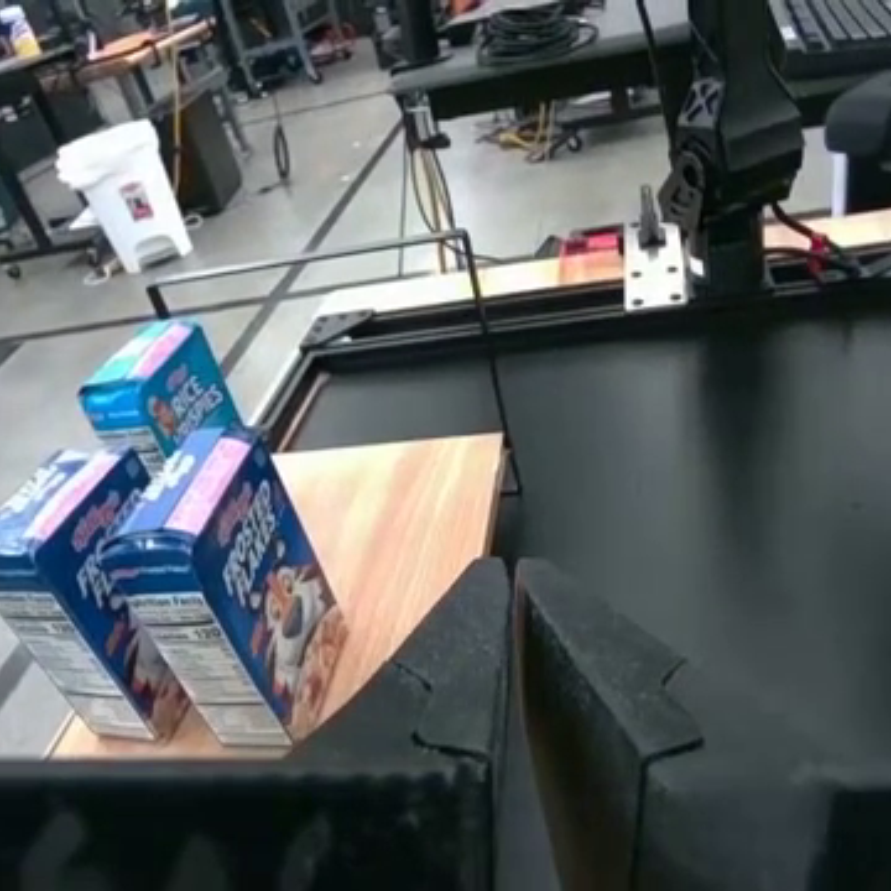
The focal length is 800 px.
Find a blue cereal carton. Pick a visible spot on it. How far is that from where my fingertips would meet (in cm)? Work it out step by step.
Where the fingertips would meet: pixel (512, 593), depth ~ 11.0 cm
Blue cereal carton: pixel (30, 553), depth ~ 30.1 cm
Ahead = object depth - fingertip depth = 30.1 - 11.0 = 19.1 cm
Right of the fingertips ~ -16.4 cm
Down from the fingertips ~ 1.9 cm
Distance = sqrt(ahead**2 + right**2 + down**2) = sqrt(19.1**2 + (-16.4)**2 + 1.9**2) = 25.2 cm
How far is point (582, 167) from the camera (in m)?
3.388
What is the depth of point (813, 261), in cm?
62.8
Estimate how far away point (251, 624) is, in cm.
31.2
